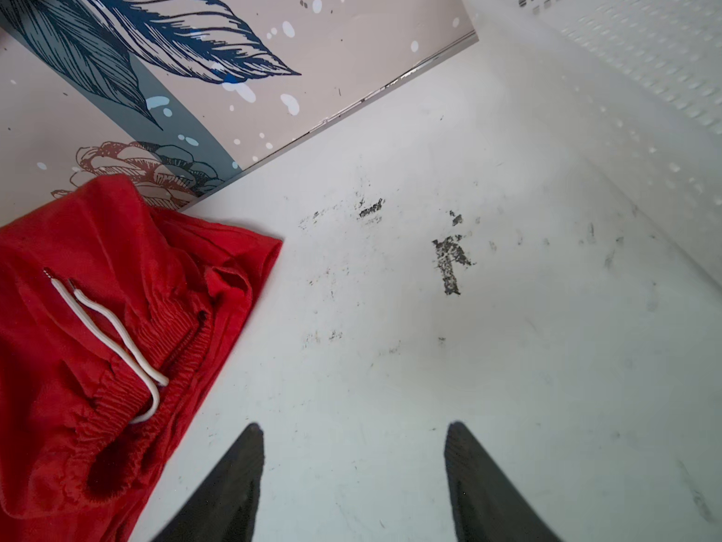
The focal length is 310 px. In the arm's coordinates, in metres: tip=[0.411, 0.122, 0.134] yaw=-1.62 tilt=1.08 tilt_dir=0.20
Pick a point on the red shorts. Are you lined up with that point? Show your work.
Red shorts: at (29, 453)
Where the gripper would land if lowered vertically: (436, 453)
Gap right in the picture ≈ -0.304 m
Gap up in the picture ≈ 0.004 m
Picture right, in the arm's axes = (cos(yaw), sin(yaw)) = (cos(-1.62), sin(-1.62)) = (-0.049, -0.999)
Picture up, in the arm's axes = (-sin(yaw), cos(yaw)) = (0.999, -0.049)
Move = gap right × picture right + gap up × picture up = -0.304 × (-0.049, -0.999) + 0.004 × (0.999, -0.049) = (0.019, 0.303) m
Goal = tip + move = (0.411, 0.122) + (0.019, 0.303) = (0.430, 0.425) m
Distance to move = √(0.019² + 0.303²) = 0.304 m
Lined up (within 0.02 m)? 0.304 ≥ 0.02, so no
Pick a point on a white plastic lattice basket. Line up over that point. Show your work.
White plastic lattice basket: at (659, 71)
Where the gripper would land if lowered vertically: (436, 453)
Gap right in the picture ≈ 0.198 m
Gap up in the picture ≈ 0.222 m
Picture right, in the arm's axes = (cos(yaw), sin(yaw)) = (cos(-1.62), sin(-1.62)) = (-0.049, -0.999)
Picture up, in the arm's axes = (-sin(yaw), cos(yaw)) = (0.999, -0.049)
Move = gap right × picture right + gap up × picture up = 0.198 × (-0.049, -0.999) + 0.222 × (0.999, -0.049) = (0.212, -0.209) m
Goal = tip + move = (0.411, 0.122) + (0.212, -0.209) = (0.623, -0.087) m
Distance to move = √(0.212² + (-0.209)²) = 0.298 m
Lined up already (within 0.02 m)? 0.298 ≥ 0.02, so no
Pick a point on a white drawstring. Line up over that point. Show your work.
White drawstring: at (144, 372)
Where the gripper would land if lowered vertically: (436, 453)
Gap right in the picture ≈ -0.234 m
Gap up in the picture ≈ 0.060 m
Picture right, in the arm's axes = (cos(yaw), sin(yaw)) = (cos(-1.62), sin(-1.62)) = (-0.049, -0.999)
Picture up, in the arm's axes = (-sin(yaw), cos(yaw)) = (0.999, -0.049)
Move = gap right × picture right + gap up × picture up = -0.234 × (-0.049, -0.999) + 0.060 × (0.999, -0.049) = (0.071, 0.231) m
Goal = tip + move = (0.411, 0.122) + (0.071, 0.231) = (0.482, 0.353) m
Distance to move = √(0.071² + 0.231²) = 0.242 m
Lined up already (within 0.02 m)? 0.242 ≥ 0.02, so no
